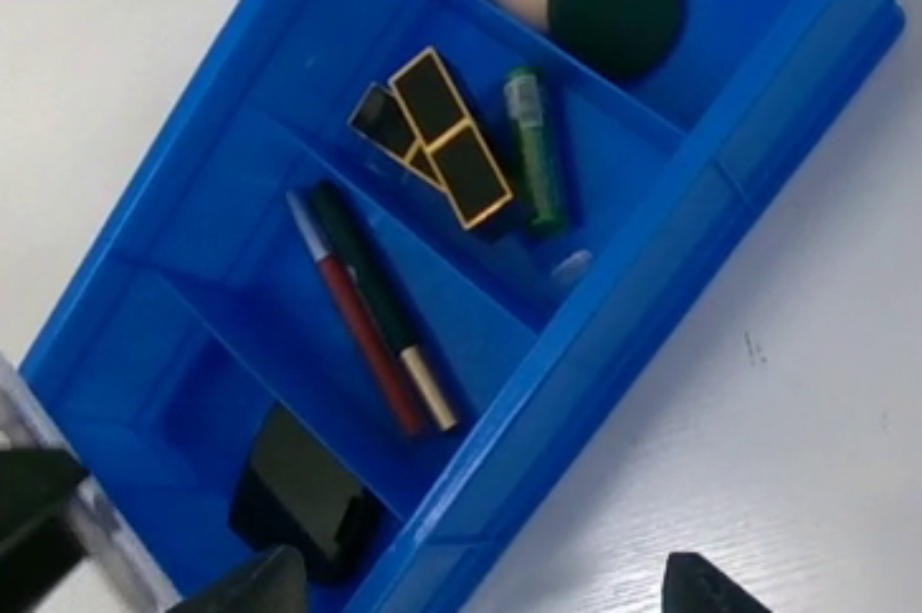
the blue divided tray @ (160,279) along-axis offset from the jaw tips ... 246 mm.
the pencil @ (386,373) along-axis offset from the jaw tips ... 210 mm.
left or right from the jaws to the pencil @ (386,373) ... Left.
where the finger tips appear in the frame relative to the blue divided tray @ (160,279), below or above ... Below.
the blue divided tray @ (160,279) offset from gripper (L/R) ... Left by 150 mm.
